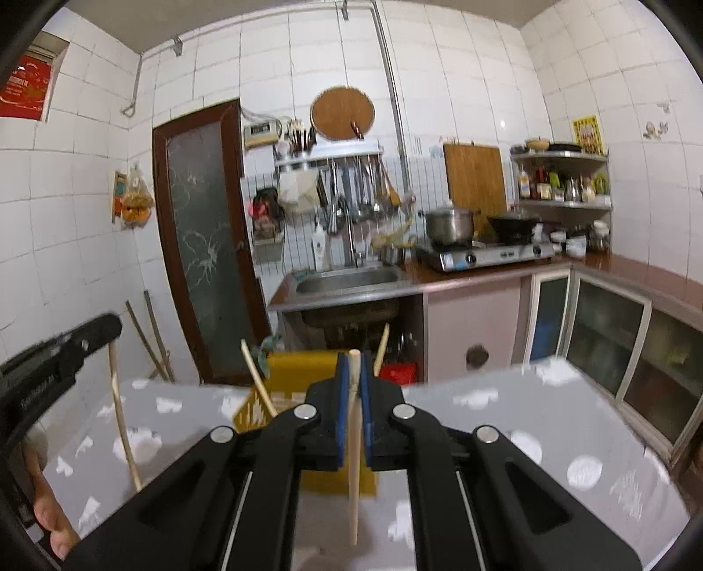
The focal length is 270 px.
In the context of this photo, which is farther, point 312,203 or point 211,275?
point 211,275

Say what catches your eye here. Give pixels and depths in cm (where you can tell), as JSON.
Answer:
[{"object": "yellow slotted utensil holder", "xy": [290, 374], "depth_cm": 30.7}, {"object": "dark door", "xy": [202, 237], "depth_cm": 146.5}, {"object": "sink counter", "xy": [347, 281]}]

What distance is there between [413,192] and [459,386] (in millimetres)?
1295

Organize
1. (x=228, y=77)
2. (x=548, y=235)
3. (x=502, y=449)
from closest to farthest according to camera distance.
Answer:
(x=502, y=449) < (x=228, y=77) < (x=548, y=235)

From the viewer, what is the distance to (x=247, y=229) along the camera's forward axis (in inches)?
57.77

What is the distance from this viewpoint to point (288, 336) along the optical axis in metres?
1.047

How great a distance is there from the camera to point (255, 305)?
1.589 m

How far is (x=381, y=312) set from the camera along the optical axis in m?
1.136

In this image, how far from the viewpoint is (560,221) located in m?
1.542

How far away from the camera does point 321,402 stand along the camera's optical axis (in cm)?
8.7

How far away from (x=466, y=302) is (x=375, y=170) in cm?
85.2

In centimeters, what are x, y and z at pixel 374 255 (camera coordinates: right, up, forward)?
(12.5, 18.7, 152.5)

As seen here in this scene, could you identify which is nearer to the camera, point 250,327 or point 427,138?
point 427,138

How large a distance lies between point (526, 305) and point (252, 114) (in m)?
1.829

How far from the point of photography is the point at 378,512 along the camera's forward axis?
0.765ft

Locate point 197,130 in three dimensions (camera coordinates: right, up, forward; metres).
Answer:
(-0.962, 0.980, 1.270)

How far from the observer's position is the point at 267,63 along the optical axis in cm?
118.5

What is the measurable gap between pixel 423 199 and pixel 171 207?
5.140ft
